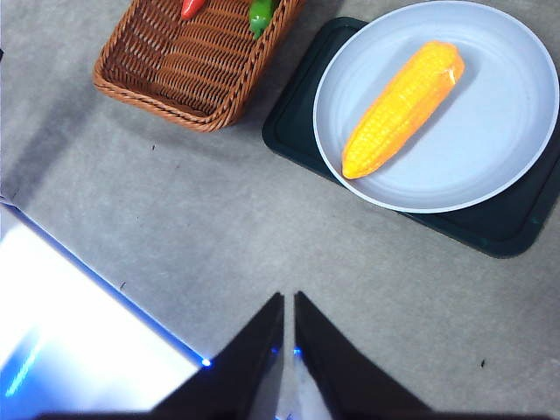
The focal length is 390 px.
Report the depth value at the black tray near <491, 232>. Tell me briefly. Somewhere near 32.1 centimeters.
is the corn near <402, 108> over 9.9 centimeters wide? no
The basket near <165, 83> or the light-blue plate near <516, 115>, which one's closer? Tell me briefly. The light-blue plate.
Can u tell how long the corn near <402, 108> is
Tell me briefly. About 13.9 centimeters.
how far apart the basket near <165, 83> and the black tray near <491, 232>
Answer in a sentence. That's roughly 38.2 centimeters.
